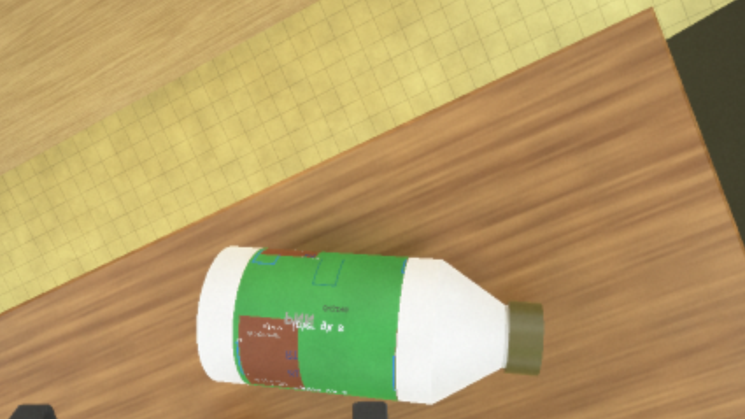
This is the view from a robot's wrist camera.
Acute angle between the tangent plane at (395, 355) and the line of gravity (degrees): 88 deg
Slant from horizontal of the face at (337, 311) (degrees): 26 deg
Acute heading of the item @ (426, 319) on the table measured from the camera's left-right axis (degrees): 2 deg
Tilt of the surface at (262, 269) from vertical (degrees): 32 deg
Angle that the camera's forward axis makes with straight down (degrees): 12 deg
